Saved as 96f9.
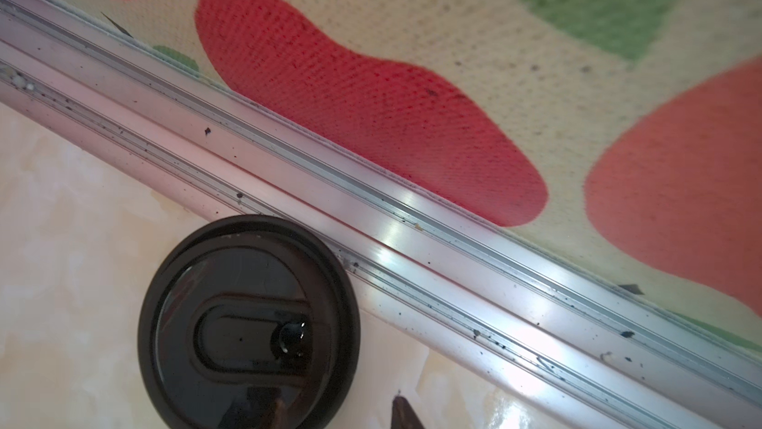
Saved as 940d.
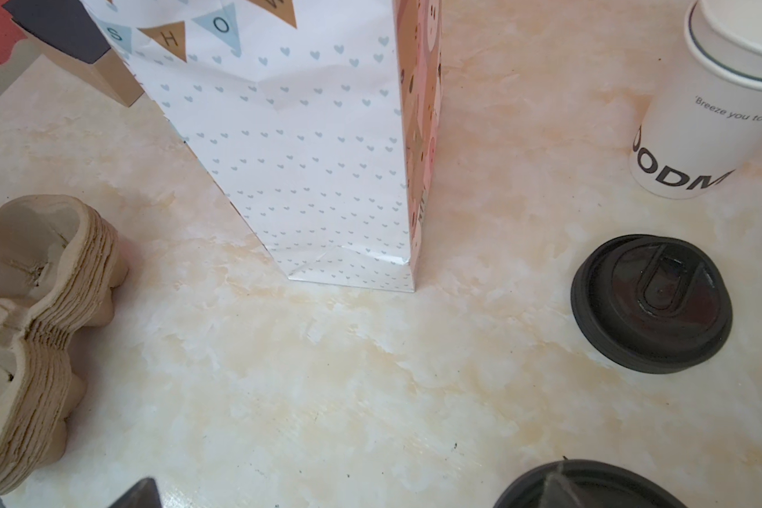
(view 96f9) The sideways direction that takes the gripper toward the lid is left.
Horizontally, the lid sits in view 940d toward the right.
